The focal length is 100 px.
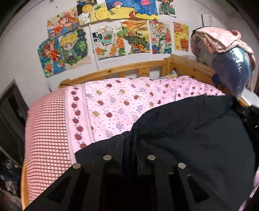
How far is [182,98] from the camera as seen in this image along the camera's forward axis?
38.6 cm

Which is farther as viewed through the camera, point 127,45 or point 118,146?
point 127,45

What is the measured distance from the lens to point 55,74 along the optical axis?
2.398 feet

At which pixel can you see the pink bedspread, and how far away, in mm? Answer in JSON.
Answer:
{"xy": [121, 100], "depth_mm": 350}

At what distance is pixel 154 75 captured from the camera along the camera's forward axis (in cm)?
102.1

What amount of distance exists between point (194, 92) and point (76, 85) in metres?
0.518

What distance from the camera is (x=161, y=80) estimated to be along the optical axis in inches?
18.37

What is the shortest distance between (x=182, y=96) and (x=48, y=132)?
0.513 m

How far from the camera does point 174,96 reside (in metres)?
0.396

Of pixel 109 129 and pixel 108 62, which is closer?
pixel 109 129

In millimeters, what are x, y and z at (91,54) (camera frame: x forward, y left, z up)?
(742, 330, 523)

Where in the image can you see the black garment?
(186,138)

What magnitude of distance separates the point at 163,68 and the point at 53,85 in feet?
3.863

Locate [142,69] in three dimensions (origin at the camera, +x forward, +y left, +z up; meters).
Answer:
(0.905, -0.135, 0.425)

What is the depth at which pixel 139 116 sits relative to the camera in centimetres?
33.6

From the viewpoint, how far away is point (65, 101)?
273 millimetres

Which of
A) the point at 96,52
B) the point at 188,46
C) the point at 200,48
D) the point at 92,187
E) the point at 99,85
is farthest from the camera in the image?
the point at 188,46

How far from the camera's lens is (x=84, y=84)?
33.8 centimetres

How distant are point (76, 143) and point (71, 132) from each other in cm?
3.4
